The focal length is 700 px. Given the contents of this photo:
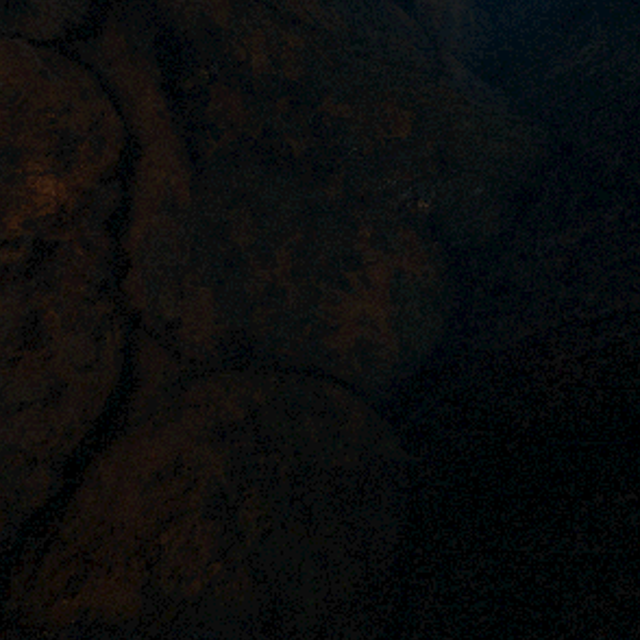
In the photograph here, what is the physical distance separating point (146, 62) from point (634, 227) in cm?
269

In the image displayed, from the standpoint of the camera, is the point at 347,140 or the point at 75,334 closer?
the point at 75,334

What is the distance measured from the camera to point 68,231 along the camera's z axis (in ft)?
9.20

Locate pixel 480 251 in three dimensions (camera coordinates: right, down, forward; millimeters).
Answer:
(977, -427, 4159)

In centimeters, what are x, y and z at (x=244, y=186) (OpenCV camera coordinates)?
(-40, -74, 377)

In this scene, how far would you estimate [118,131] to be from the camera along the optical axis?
3136 mm

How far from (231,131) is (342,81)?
2.88ft

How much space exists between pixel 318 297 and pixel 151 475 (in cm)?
134

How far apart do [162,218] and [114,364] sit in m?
0.75

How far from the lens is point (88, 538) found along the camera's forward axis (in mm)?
2449

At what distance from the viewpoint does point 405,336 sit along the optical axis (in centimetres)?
375

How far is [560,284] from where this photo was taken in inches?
138

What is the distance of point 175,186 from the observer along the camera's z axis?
3.41 m

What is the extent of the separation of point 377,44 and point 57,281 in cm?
389

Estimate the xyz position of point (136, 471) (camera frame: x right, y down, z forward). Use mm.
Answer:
(-627, 495, 2645)

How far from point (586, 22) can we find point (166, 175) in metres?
4.32

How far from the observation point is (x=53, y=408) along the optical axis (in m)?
2.61

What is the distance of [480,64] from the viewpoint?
22.6 feet

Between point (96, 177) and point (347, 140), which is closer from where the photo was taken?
point (96, 177)

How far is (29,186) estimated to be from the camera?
271 cm
